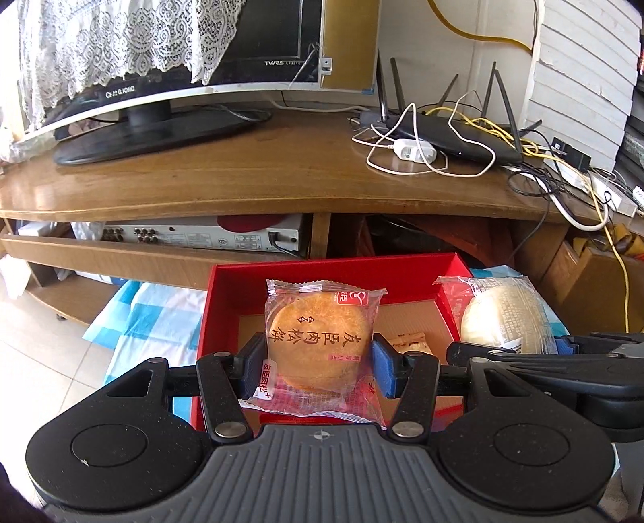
What depth does the camera see the spot at pixel (107, 120) at? Reply in plain English.
Close to 21.5 inches.
Would you say the spot at pixel (578, 266) lies more than 6 inches from where the camera is?
yes
Identify whichever of the spot at pixel (315, 395) and the spot at pixel (228, 89) lies farther from the camera. Reply in plain English.
It would be the spot at pixel (228, 89).
What distance separates the spot at pixel (273, 204) from the camera? Reply in plain English.
Its depth is about 11.5 inches.
Please tell me the depth of the spot at pixel (511, 313) as seen from the camera. Reply in plain English.
The depth is 5.8 inches.
